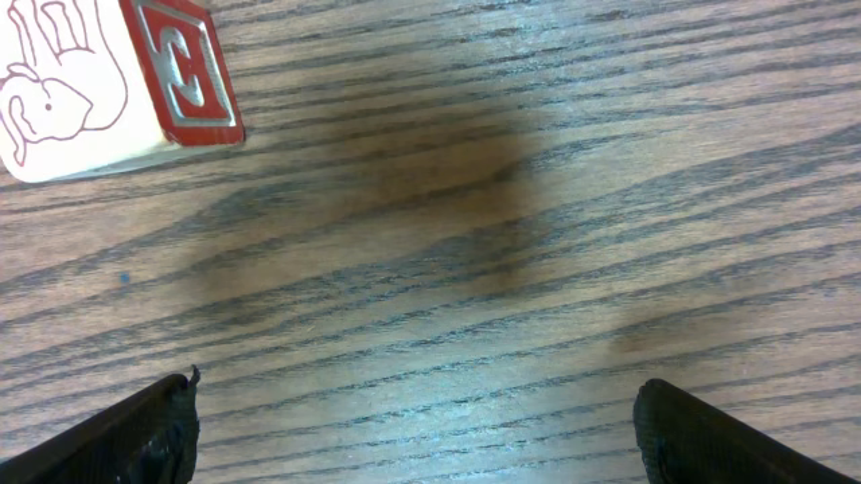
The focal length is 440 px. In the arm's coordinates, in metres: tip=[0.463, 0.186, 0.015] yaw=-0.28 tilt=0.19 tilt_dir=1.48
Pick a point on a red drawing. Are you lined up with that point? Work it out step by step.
Red drawing: pixel (63, 88)
Spot straight below the gripper: (429, 358)
Gap right in the picture ≈ -0.060 m
Gap up in the picture ≈ 0.064 m
Picture right, in the arm's axes = (cos(yaw), sin(yaw)) = (cos(-0.28), sin(-0.28)) = (0.961, -0.276)
Picture up, in the arm's axes = (-sin(yaw), cos(yaw)) = (0.276, 0.961)
Move = gap right × picture right + gap up × picture up = -0.060 × (0.961, -0.276) + 0.064 × (0.276, 0.961) = (-0.040, 0.078) m
Goal = tip + move = (0.463, 0.186) + (-0.040, 0.078) = (0.423, 0.264) m
Distance to move = √((-0.040)² + 0.078²) = 0.088 m
Lined up (within 0.02 m)? 0.088 ≥ 0.02, so no
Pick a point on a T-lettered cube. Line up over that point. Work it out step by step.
T-lettered cube: pixel (117, 101)
Spot straight below the gripper: (429, 358)
Gap right in the picture ≈ -0.051 m
Gap up in the picture ≈ 0.061 m
Picture right, in the arm's axes = (cos(yaw), sin(yaw)) = (cos(-0.28), sin(-0.28)) = (0.961, -0.276)
Picture up, in the arm's axes = (-sin(yaw), cos(yaw)) = (0.276, 0.961)
Move = gap right × picture right + gap up × picture up = -0.051 × (0.961, -0.276) + 0.061 × (0.276, 0.961) = (-0.032, 0.073) m
Goal = tip + move = (0.463, 0.186) + (-0.032, 0.073) = (0.431, 0.259) m
Distance to move = √((-0.032)² + 0.073²) = 0.080 m
Lined up before the move (within 0.02 m)? 0.080 ≥ 0.02, so no
